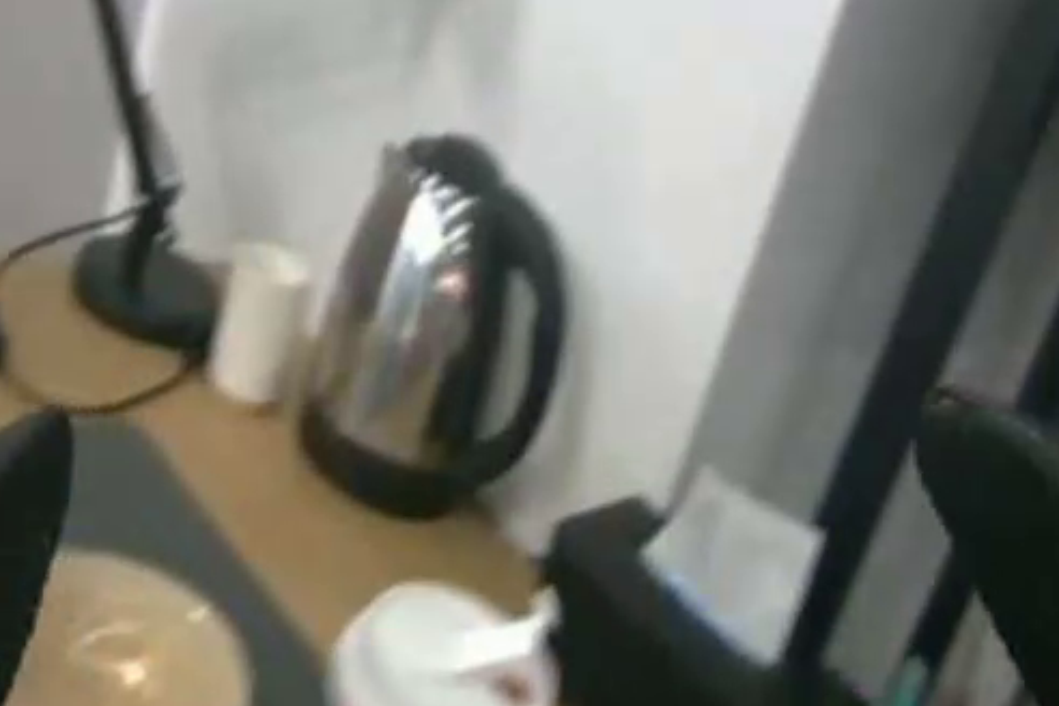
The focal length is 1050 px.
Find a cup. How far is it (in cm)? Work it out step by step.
Location: (257, 332)
Edges: (220, 315), (297, 333)
Apparent size = sqrt((297 - 220)**2 + (333 - 315)**2) = 79 px
Physical size ~ 7.4 cm
Depth = focal length * physical size / apparent size = 1050 * 7.4 / 79 = 98.4 cm
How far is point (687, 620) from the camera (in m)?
0.756
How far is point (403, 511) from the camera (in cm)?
92.1
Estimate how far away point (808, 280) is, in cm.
87.0
